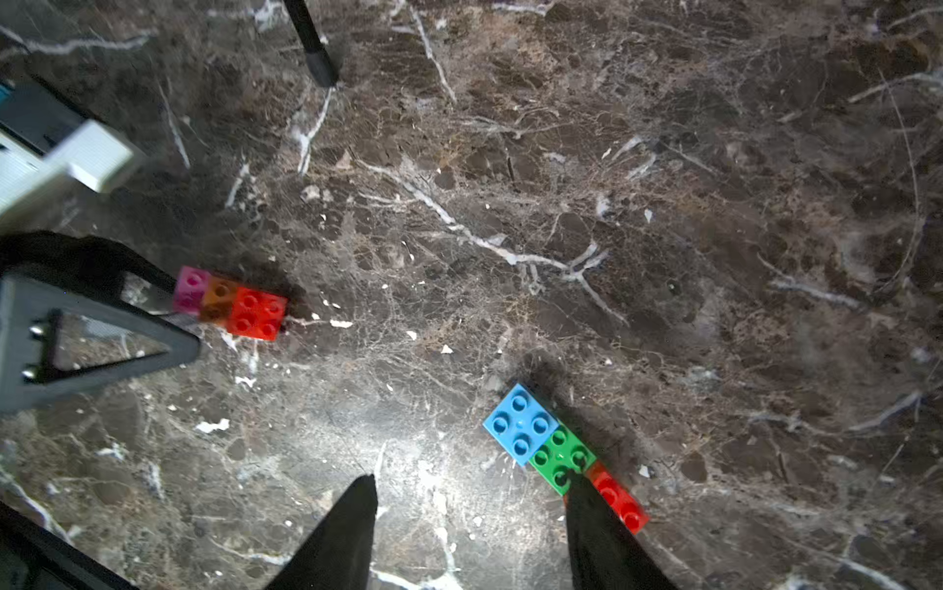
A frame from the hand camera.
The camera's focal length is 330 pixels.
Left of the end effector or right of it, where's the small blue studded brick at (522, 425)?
right
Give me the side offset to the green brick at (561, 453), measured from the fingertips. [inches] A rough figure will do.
2 inches right
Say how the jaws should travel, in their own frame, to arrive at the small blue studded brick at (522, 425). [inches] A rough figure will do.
1 inch right, 2 inches down and 3 inches forward
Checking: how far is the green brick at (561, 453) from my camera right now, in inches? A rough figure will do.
8 inches
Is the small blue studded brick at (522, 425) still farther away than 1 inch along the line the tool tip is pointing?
yes
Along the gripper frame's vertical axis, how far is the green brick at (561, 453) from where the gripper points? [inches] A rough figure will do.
3 inches down
